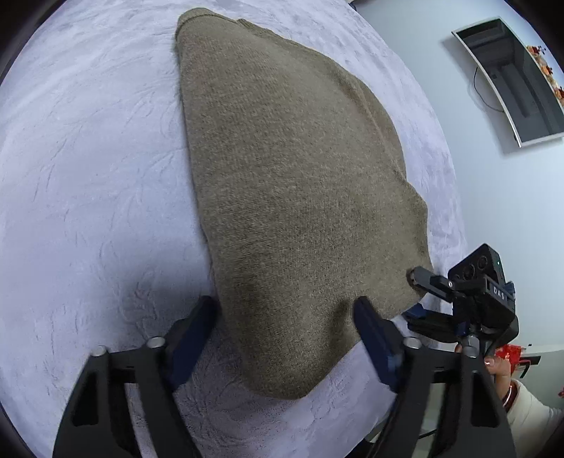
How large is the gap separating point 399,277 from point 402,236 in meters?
0.040

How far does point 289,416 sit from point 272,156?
0.628 feet

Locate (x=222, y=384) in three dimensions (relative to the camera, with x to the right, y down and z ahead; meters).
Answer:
(-0.039, 0.093, 0.113)

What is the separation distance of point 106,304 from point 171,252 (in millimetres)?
50

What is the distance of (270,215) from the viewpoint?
0.369 ft

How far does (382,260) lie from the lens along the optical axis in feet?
0.544

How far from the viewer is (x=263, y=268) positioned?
0.362 feet

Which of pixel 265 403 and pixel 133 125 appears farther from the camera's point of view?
pixel 265 403

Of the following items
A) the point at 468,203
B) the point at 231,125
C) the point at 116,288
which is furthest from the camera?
the point at 468,203

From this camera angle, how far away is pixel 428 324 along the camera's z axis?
206mm

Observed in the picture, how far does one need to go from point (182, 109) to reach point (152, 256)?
0.096 m

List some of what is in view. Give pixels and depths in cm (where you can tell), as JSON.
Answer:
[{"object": "olive-brown knit garment", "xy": [289, 183], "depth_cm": 11.8}, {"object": "pale lavender fuzzy blanket", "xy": [88, 158]}, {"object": "wall-mounted screen", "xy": [518, 81]}]

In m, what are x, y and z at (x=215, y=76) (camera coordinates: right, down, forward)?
(-0.044, -0.104, 0.106)

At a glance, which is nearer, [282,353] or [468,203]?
[282,353]

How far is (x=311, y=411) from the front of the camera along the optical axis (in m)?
0.144

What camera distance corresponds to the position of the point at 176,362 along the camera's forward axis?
6.3cm

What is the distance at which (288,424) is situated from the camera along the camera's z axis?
0.131 m

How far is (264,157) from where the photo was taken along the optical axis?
11.4 centimetres
